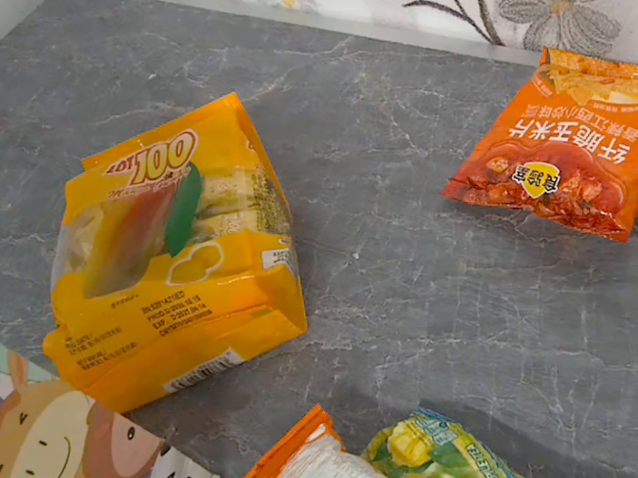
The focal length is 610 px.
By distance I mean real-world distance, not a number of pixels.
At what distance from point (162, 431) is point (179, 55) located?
0.350m

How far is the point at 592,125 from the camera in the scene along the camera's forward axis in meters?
0.369

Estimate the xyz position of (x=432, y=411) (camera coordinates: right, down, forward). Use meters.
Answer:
(0.067, 0.091, 0.347)

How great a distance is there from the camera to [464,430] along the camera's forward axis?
1.100ft

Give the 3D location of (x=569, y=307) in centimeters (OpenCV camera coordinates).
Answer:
(15.1, 3.9, 34.9)

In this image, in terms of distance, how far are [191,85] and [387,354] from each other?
0.328 m

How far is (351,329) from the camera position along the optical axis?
0.396 metres

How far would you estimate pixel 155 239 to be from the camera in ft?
1.338

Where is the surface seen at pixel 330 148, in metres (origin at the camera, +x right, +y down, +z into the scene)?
(0.014, -0.068, 0.488)

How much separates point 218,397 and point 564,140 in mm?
266

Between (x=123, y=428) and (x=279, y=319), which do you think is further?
(x=279, y=319)

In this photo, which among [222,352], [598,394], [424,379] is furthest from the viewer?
[222,352]

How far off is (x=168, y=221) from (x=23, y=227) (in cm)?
20.1

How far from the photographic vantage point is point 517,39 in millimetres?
505

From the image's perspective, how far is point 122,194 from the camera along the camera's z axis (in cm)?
43.7

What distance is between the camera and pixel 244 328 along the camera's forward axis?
0.382 meters

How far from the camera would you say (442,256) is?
40.0cm

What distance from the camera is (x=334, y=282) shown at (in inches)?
16.55

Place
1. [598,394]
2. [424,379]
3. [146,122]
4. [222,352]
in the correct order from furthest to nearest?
[146,122], [222,352], [424,379], [598,394]

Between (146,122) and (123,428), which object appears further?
(146,122)

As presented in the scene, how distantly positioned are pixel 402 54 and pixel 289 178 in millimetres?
144

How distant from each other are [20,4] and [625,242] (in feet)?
2.389

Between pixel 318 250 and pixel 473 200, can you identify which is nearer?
pixel 473 200
